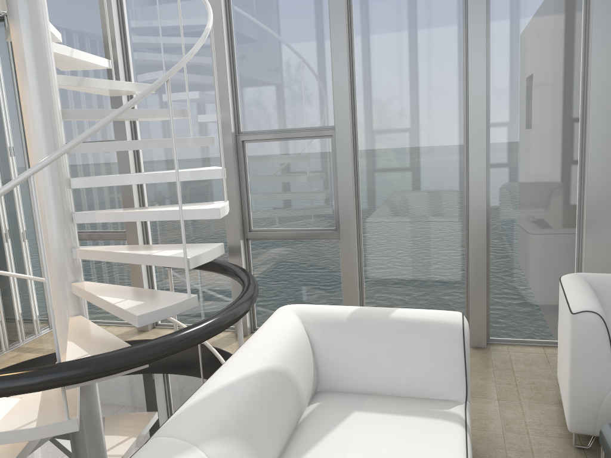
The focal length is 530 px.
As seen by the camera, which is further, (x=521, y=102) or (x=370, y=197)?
(x=370, y=197)

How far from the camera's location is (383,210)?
3.92 m

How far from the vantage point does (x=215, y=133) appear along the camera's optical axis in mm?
4167

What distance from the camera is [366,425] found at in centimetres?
215

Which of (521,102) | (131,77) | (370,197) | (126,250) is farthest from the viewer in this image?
(131,77)

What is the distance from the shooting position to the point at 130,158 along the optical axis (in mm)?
4306

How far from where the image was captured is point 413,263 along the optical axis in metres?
3.93

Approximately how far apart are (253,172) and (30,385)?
7.88ft

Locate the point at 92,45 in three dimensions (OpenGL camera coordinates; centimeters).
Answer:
(-174, 150, -432)

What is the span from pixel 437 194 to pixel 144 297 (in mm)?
2168

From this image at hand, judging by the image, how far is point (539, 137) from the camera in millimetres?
3546

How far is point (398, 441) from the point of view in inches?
79.8

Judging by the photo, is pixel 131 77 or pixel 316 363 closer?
pixel 316 363

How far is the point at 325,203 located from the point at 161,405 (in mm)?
2382

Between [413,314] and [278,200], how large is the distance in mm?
1896

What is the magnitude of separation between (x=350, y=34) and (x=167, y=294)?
2232 mm

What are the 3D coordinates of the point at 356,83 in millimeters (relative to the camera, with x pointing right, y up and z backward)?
(367, 1049, -3804)

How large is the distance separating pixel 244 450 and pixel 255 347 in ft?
1.74

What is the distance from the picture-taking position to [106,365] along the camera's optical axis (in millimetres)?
2213

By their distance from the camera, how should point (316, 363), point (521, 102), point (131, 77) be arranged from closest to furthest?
point (316, 363) < point (521, 102) < point (131, 77)

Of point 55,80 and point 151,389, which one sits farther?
point 151,389

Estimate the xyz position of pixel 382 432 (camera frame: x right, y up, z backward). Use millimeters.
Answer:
(304, -805, -2096)

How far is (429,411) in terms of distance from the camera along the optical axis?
2.23 m
